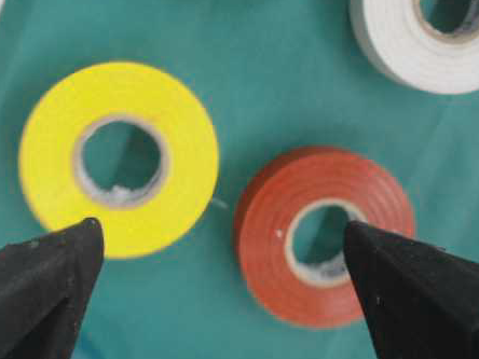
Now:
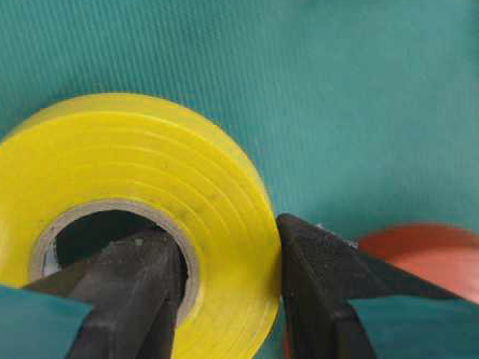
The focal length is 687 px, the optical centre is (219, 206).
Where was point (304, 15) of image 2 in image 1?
[208, 20]
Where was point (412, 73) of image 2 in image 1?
[281, 48]
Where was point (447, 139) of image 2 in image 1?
[311, 88]
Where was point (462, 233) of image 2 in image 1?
[330, 146]
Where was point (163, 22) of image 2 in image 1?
[123, 33]
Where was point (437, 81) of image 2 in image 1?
[297, 51]
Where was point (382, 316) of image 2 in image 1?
on the gripper
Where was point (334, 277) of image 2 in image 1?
on the gripper
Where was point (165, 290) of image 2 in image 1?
on the gripper
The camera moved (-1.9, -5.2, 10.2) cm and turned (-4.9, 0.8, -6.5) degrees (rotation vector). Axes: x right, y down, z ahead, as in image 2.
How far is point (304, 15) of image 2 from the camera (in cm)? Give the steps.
In image 1: (208, 20)
Lens distortion: small
With the camera's turn undone = (208, 20) rotated by (4.9, -0.8, 6.5) degrees = (223, -45)
Shift in x = 223 − 304 = -81 px
Pixels from centre = 223 − 219 = 4 px
Depth = (focal length × move right − pixels from centre × move ahead) ÷ shift = (687 × (-1.9) − 4 × 10.2) ÷ (-81) = (-1305.3 − 40.8) ÷ (-81) = -1346.1 ÷ (-81) = 16.6 cm
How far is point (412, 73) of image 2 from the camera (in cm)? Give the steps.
In image 1: (281, 48)
Lens distortion: small
With the camera's turn undone = (281, 48) rotated by (4.9, -0.8, 6.5) degrees = (294, -7)
Shift in x = 294 − 412 = -118 px
Pixels from centre = 294 − 219 = 75 px
Depth = (focal length × move right − pixels from centre × move ahead) ÷ shift = (687 × (-1.9) − 75 × 10.2) ÷ (-118) = (-1305.3 − 765) ÷ (-118) = -2070.3 ÷ (-118) = 17.5 cm
